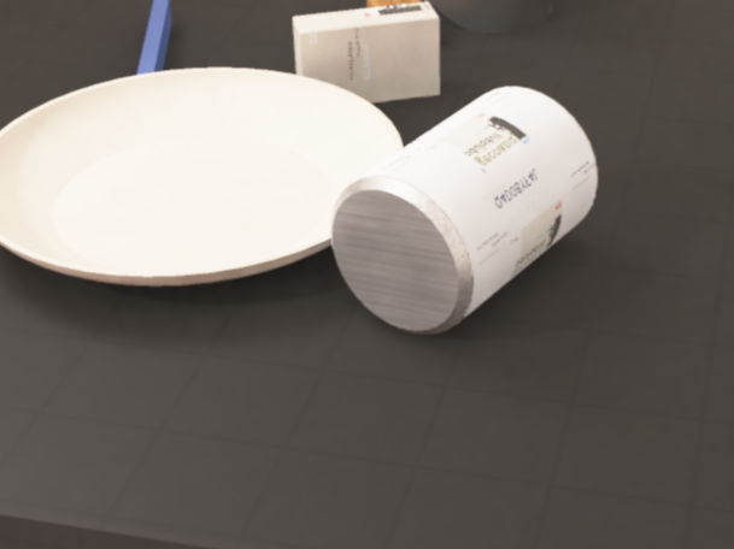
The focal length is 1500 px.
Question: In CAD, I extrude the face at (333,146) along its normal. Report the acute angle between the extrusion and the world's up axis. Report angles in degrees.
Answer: 25 deg

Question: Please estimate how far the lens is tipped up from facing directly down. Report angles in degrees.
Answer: 57 deg

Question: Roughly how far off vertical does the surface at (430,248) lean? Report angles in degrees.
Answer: 0 deg

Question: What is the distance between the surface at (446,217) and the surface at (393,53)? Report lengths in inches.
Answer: 9.5 inches

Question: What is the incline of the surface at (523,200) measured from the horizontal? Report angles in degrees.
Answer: 64 deg

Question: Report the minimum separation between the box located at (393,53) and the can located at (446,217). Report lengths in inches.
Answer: 4.9 inches

